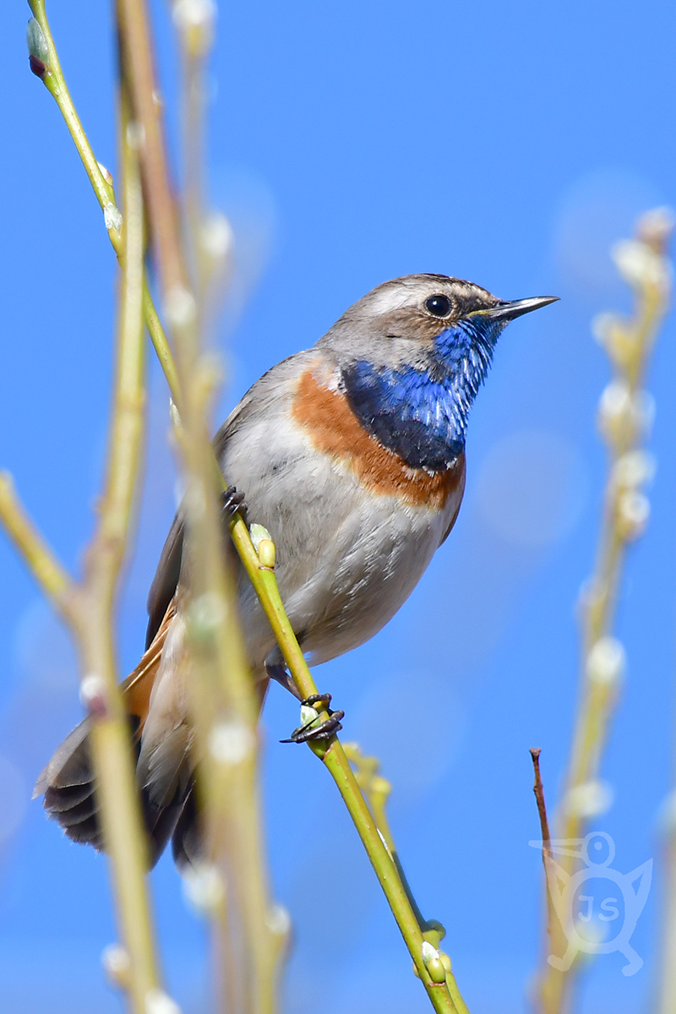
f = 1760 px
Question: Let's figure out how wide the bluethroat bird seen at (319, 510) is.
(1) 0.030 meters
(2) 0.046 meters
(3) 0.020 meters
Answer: (2)

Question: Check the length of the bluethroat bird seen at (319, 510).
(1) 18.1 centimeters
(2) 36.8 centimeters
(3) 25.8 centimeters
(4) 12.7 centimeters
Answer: (4)

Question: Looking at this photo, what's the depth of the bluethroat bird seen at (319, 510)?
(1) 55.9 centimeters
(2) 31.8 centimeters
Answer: (2)

